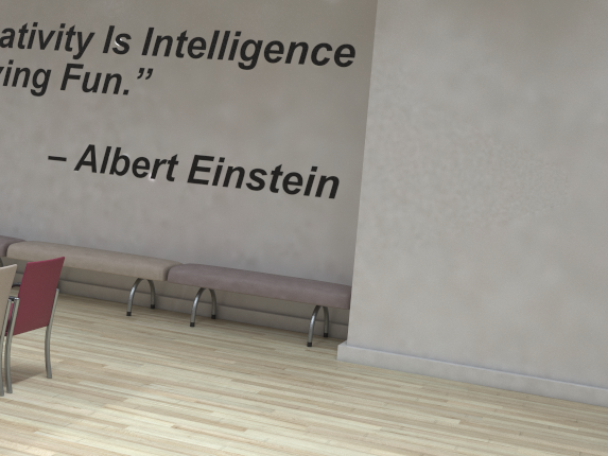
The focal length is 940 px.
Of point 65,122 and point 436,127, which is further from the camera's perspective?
point 65,122

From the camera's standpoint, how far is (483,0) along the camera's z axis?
759 cm

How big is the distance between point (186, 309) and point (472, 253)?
10.4ft

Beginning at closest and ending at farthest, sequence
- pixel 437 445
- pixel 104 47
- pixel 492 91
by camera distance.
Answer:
1. pixel 437 445
2. pixel 492 91
3. pixel 104 47

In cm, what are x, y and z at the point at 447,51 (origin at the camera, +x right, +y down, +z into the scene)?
(118, -145, 771)

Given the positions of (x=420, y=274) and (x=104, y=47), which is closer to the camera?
(x=420, y=274)

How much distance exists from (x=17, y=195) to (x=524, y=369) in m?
5.68

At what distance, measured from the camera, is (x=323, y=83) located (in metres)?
8.96

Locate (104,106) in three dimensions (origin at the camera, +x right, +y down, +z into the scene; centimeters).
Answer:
(-209, -127, 975)

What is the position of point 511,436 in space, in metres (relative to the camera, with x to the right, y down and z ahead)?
(1.39, 1.39, 6.45)

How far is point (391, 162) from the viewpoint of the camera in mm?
7927

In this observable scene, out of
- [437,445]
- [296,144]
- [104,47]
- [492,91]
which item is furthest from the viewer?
[104,47]

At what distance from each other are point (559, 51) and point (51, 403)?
4.64 m

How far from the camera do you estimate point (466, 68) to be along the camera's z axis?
767 cm

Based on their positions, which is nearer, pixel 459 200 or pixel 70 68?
pixel 459 200

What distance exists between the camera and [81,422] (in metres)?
5.87

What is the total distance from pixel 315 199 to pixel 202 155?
128cm

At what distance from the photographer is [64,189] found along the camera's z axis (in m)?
9.97

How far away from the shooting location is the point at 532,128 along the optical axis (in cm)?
754

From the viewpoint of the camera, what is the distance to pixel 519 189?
7606 millimetres

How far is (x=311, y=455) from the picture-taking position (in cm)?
569

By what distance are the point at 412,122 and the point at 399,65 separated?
49 centimetres

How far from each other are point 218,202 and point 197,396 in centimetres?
308
